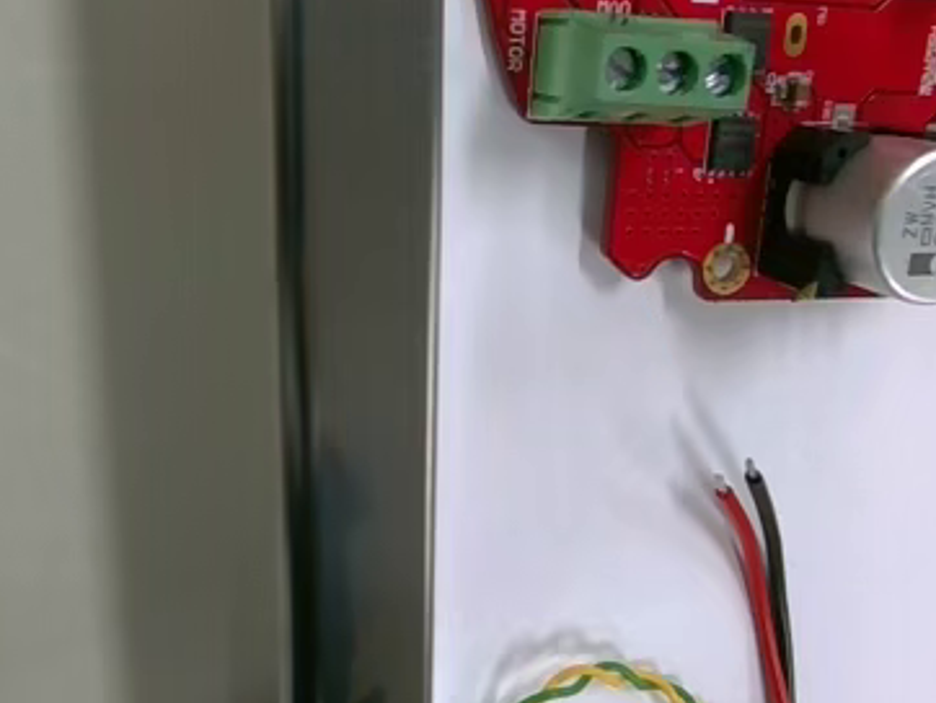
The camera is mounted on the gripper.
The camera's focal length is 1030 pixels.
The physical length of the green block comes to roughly 30 millimetres.
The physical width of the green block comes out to 13 millimetres.
